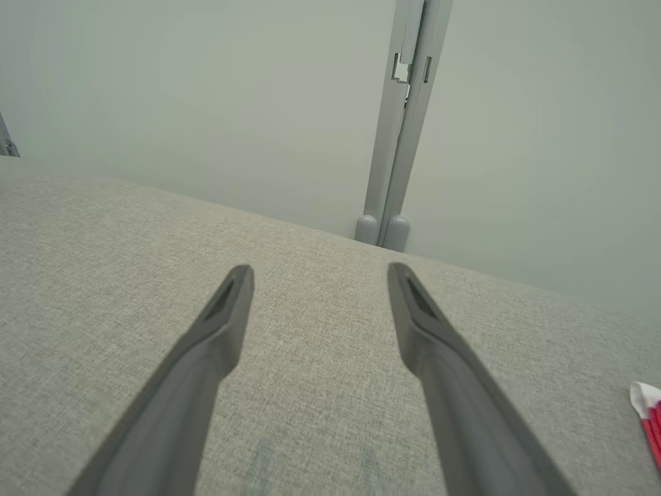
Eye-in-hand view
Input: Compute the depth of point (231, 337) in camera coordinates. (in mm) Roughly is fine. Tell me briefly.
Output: Looking through the camera, point (231, 337) is about 81 mm away.
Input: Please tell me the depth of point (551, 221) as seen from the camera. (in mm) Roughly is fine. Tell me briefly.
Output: From the viewpoint of this photo, point (551, 221) is 548 mm away.
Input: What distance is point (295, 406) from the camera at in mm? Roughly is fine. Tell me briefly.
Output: The z-distance from the camera to point (295, 406) is 166 mm.
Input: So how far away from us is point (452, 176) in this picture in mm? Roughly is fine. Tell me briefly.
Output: Point (452, 176) sits 558 mm from the camera.
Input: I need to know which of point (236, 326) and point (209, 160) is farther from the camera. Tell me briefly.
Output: Between point (236, 326) and point (209, 160), the one lying at greater depth is point (209, 160).
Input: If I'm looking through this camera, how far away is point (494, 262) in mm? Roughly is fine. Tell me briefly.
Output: The distance between the lens and point (494, 262) is 612 mm.
